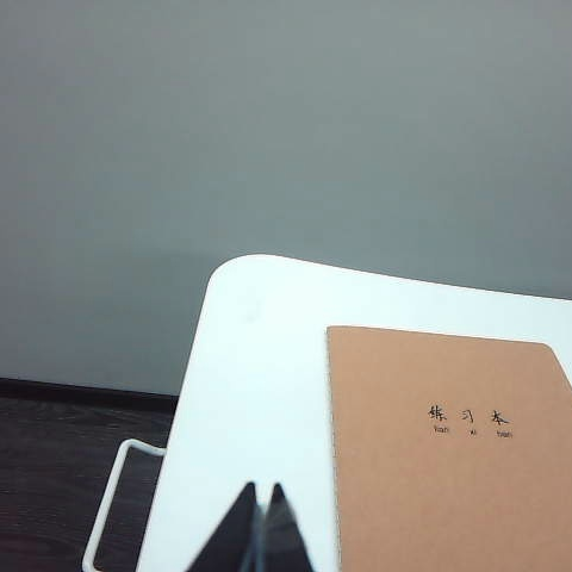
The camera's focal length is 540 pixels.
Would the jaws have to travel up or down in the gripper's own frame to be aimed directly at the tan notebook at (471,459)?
down
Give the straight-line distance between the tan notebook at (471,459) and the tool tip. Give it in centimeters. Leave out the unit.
27.5
